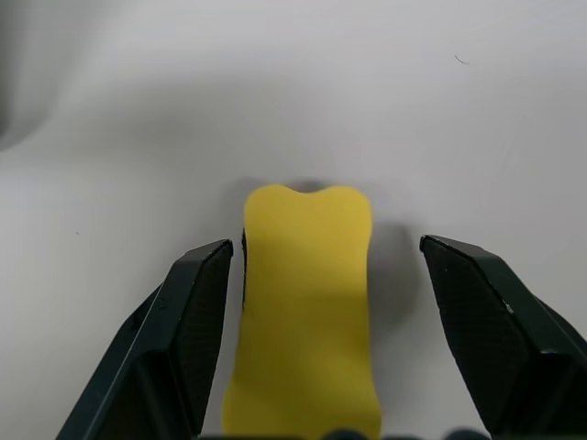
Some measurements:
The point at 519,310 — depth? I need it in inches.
around 2.6 inches

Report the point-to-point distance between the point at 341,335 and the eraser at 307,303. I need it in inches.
around 0.5 inches

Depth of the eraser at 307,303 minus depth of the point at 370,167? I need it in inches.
around -1.3 inches

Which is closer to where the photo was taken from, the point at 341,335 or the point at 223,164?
the point at 341,335

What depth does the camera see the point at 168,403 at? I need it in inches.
around 2.5 inches

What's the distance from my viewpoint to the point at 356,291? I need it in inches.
around 3.9 inches

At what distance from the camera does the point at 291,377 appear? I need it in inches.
around 3.3 inches

